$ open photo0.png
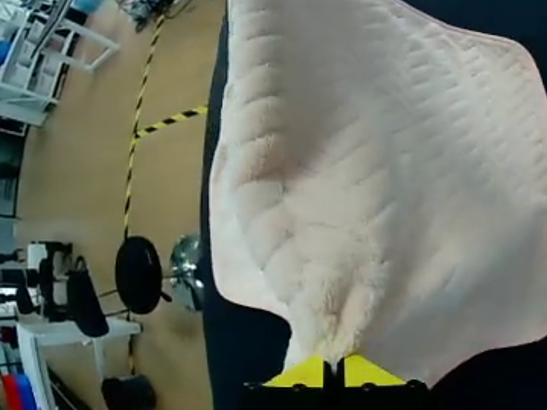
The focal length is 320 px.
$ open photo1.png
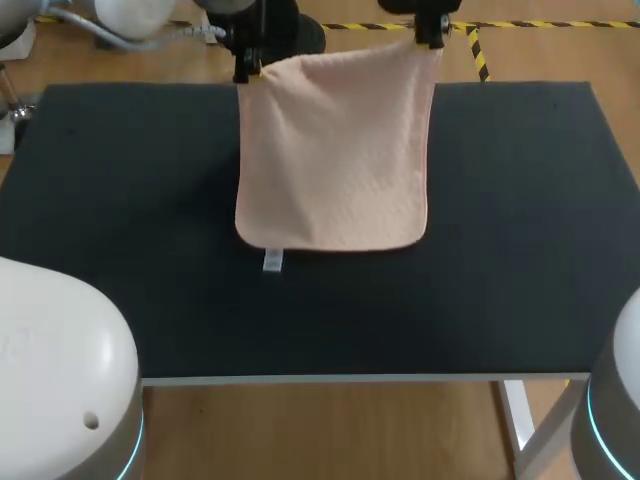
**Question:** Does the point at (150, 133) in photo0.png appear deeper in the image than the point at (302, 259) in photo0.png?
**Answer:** yes

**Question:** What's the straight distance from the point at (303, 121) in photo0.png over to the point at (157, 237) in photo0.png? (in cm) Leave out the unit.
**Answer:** 171

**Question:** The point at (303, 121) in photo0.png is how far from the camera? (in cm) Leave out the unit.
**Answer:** 16

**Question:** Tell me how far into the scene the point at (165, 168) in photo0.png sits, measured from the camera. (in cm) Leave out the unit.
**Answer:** 175

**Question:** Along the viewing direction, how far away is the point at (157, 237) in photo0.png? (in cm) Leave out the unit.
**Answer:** 172

